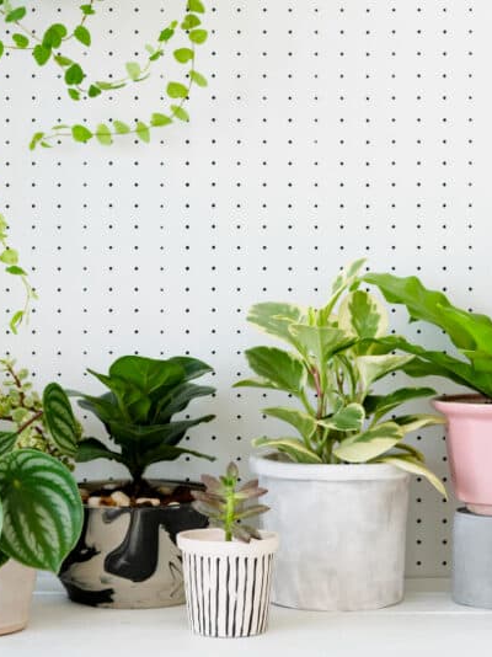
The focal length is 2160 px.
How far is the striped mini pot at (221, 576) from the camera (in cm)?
170.4
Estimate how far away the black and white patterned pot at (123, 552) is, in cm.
179.1
